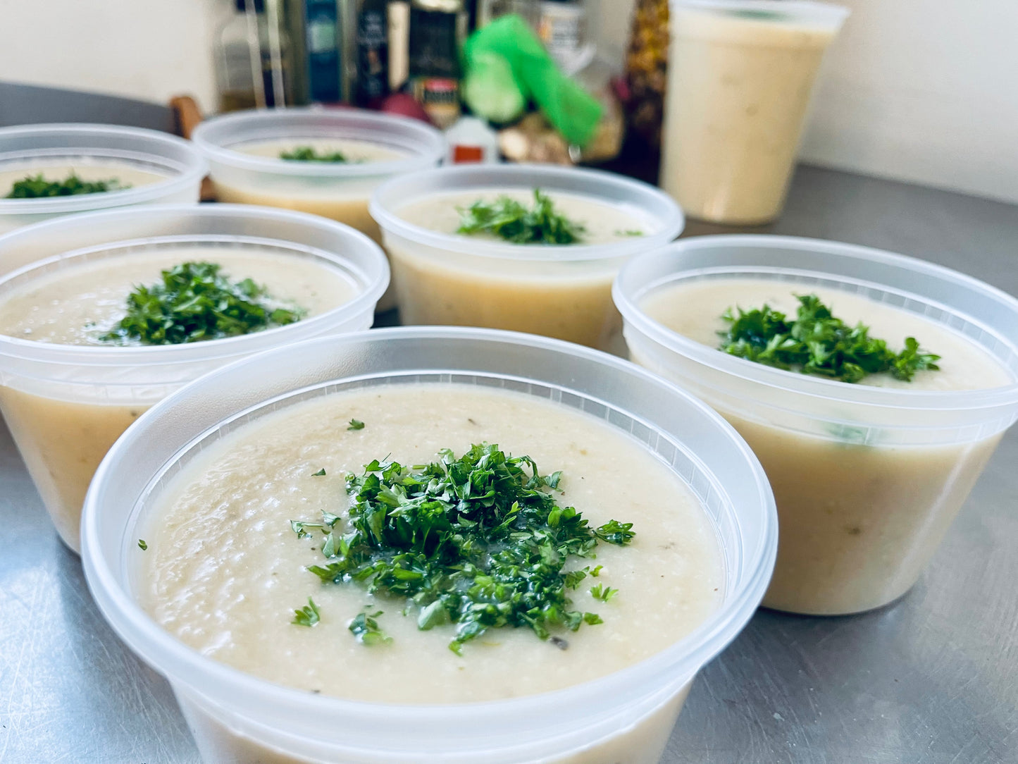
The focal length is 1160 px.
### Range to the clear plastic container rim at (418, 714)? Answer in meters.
Approx. 0.190 meters.

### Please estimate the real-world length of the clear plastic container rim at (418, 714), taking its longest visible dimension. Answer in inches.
Approx. 4.7 inches.

